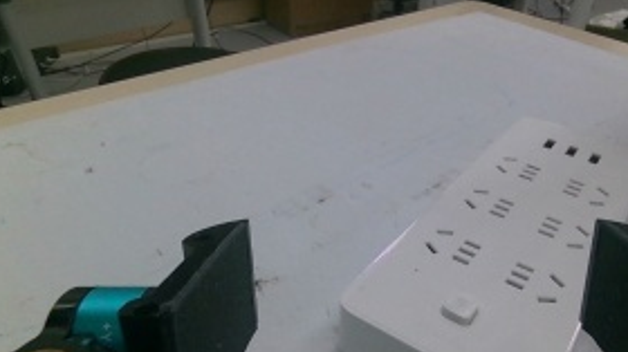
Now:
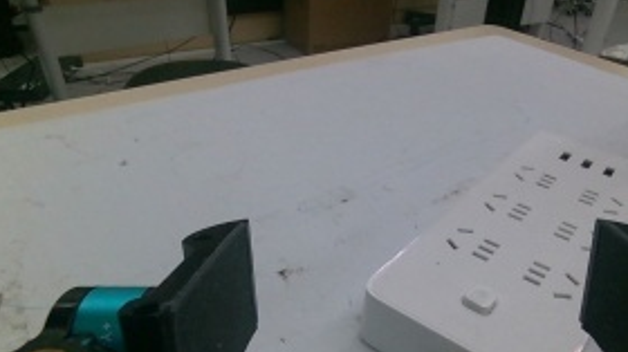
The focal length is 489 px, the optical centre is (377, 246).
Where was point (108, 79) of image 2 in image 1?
[86, 70]
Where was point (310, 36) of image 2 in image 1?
[291, 17]
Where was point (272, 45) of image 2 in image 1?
[253, 27]
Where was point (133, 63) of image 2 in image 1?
[111, 52]
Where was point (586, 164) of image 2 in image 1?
[571, 152]
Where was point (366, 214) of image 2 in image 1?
[344, 214]
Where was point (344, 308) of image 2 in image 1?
[322, 319]
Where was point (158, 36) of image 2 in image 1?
[134, 24]
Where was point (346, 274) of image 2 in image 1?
[324, 281]
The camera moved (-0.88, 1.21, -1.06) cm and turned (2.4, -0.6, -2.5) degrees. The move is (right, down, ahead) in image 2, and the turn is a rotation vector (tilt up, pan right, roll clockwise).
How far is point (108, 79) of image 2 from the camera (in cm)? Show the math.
Match in image 1: (86, 70)
Lens distortion: small
Corrected for the turn = (86, 70) rotated by (-2.4, 0.6, 2.5) degrees = (104, 82)
Shift in x = 104 - 108 = -4 px, too small to triangulate
Depth by eye ~ 208.7 cm
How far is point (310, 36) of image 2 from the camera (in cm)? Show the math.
Match in image 1: (291, 17)
Lens distortion: small
Corrected for the turn = (291, 17) rotated by (-2.4, 0.6, 2.5) degrees = (307, 39)
Shift in x = 307 - 310 = -3 px, too small to triangulate
Depth by eye ~ 254.6 cm
